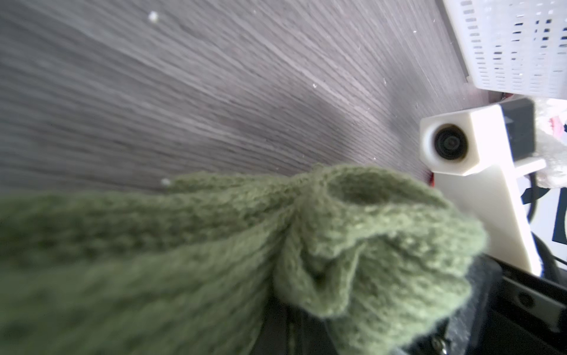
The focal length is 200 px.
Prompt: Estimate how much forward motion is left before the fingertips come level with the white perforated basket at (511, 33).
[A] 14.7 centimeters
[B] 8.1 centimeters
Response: [A] 14.7 centimeters

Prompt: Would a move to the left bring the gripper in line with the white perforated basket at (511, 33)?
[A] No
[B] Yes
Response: [A] No

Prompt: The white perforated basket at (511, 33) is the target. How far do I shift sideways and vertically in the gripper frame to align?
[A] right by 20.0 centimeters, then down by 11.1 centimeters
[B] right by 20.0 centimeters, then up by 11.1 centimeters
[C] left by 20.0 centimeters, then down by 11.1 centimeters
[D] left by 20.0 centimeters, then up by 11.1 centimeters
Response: [B] right by 20.0 centimeters, then up by 11.1 centimeters

